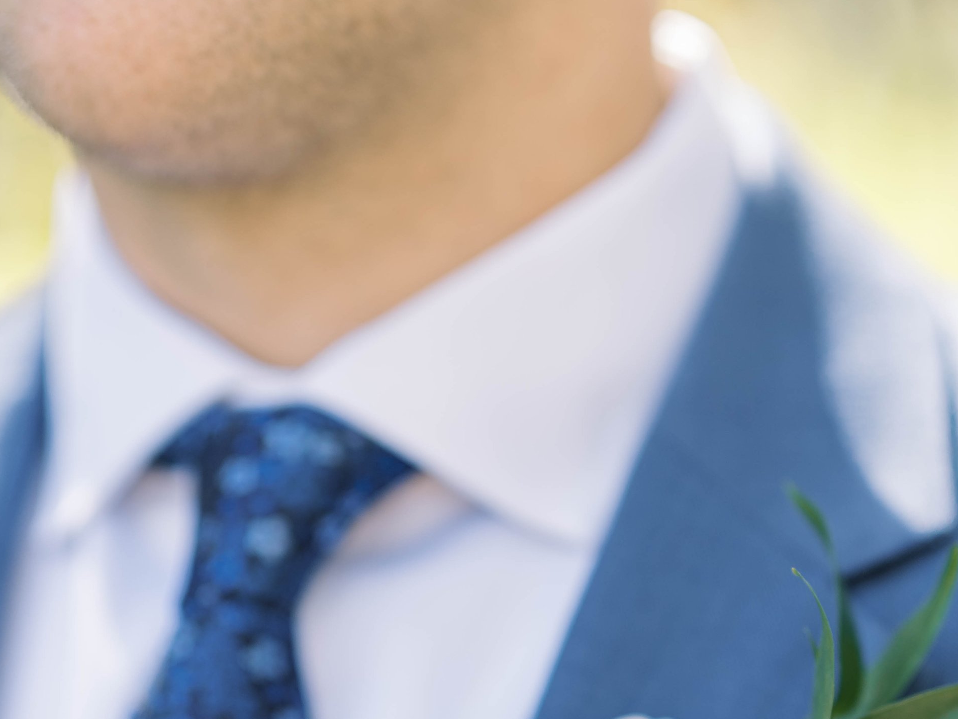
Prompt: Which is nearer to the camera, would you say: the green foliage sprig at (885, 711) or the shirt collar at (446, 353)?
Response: The green foliage sprig

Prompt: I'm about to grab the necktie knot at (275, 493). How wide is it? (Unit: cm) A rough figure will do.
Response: About 4 centimeters

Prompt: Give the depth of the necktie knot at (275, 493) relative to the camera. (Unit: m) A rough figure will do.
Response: About 0.46 meters

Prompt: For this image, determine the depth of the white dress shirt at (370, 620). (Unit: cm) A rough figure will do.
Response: About 47 centimeters

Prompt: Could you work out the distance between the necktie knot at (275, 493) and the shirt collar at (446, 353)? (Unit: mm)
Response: About 44 millimeters

